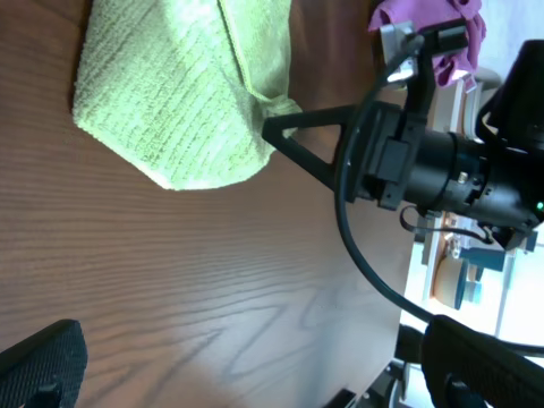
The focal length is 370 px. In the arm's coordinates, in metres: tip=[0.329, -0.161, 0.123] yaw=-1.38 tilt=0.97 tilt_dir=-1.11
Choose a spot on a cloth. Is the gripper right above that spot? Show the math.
Cloth: pixel (181, 85)
Going straight down, the gripper lands at: (10, 235)
Error right in the image ≈ 0.095 m
Error up in the image ≈ 0.073 m
Image right, in the arm's axes = (cos(yaw), sin(yaw)) = (cos(-1.38), sin(-1.38)) = (0.190, -0.982)
Image up, in the arm's axes = (-sin(yaw), cos(yaw)) = (0.982, 0.190)
Move = error right × image right + error up × image up = 0.095 × (0.190, -0.982) + 0.073 × (0.982, 0.190) = (0.090, -0.079) m
Target = tip + move = (0.329, -0.161) + (0.090, -0.079) = (0.419, -0.240) m
Length of the move = √(0.090² + (-0.079)²) = 0.120 m
Lined up (within 0.02 m)? 0.120 ≥ 0.02, so no
